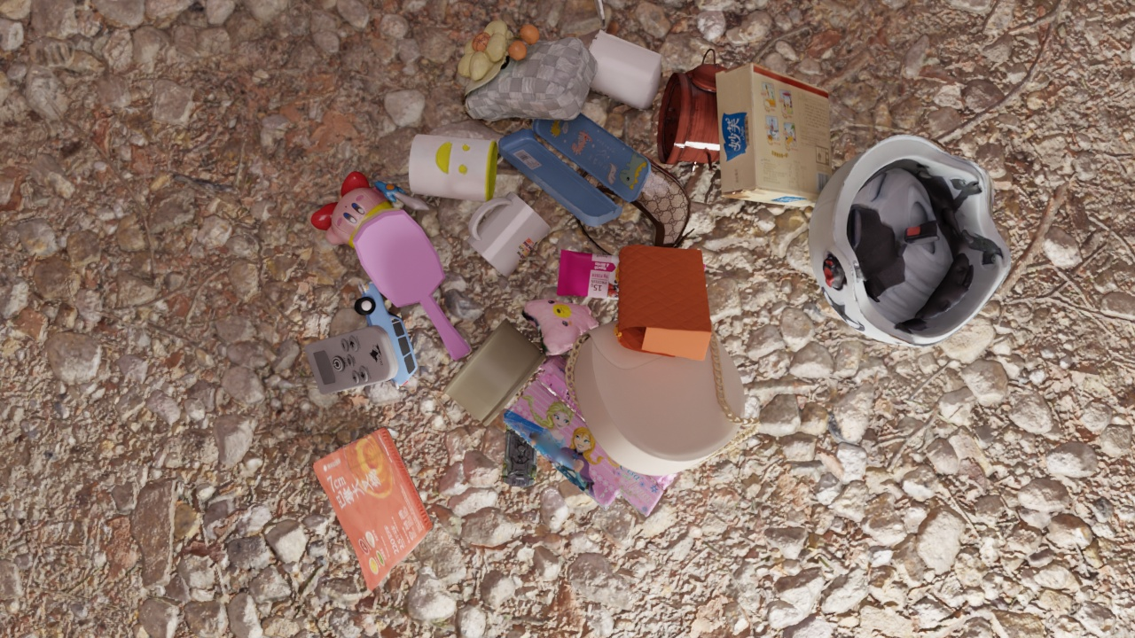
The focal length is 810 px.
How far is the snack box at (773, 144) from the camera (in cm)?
103.7
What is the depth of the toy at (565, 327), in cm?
109.6
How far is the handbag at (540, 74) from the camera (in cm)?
103.9
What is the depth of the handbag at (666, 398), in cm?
103.7
